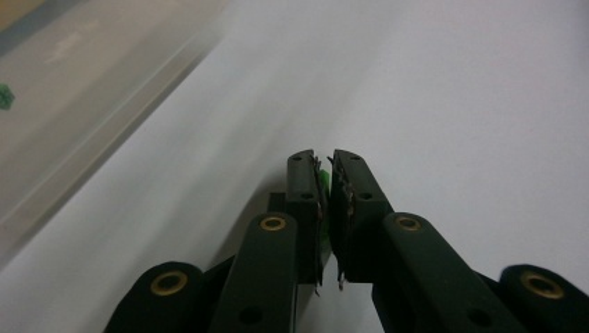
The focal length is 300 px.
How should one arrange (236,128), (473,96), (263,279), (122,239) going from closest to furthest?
(263,279) → (122,239) → (236,128) → (473,96)

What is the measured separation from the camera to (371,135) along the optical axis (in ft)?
0.411

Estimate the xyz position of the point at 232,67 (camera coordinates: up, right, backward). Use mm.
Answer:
(44, -27, -132)

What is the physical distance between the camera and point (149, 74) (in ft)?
0.413

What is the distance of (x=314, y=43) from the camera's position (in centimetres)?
14.4

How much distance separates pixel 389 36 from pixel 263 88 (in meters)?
0.073

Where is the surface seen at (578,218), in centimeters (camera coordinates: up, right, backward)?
(-2.1, 11.3, -11.9)

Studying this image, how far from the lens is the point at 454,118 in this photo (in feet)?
0.440

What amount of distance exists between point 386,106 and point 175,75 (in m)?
0.092

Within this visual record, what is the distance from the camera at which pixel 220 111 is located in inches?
4.80

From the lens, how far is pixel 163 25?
0.138m

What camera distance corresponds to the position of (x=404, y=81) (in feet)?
0.460

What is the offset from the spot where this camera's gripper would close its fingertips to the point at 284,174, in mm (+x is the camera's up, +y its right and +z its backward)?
(5, -14, 0)

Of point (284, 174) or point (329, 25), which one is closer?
point (284, 174)

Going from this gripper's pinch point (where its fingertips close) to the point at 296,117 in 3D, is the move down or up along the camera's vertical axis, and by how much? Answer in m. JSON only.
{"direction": "up", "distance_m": 0.028}

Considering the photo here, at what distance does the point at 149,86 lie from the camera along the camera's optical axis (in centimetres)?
12.3

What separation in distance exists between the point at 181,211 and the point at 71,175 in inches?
1.60

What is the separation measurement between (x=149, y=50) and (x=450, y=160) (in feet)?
0.450

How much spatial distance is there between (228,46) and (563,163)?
156 millimetres

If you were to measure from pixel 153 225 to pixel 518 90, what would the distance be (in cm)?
17.2

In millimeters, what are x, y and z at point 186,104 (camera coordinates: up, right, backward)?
(25, -44, -122)

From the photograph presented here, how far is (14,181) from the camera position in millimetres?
101

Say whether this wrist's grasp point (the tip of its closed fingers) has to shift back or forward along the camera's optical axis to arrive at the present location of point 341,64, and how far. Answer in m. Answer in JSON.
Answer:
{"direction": "forward", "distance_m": 0.027}

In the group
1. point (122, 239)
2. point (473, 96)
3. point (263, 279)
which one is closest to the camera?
point (263, 279)

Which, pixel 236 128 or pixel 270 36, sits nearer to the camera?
pixel 236 128

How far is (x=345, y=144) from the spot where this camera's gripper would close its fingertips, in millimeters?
21

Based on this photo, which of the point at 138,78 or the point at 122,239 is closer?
the point at 122,239
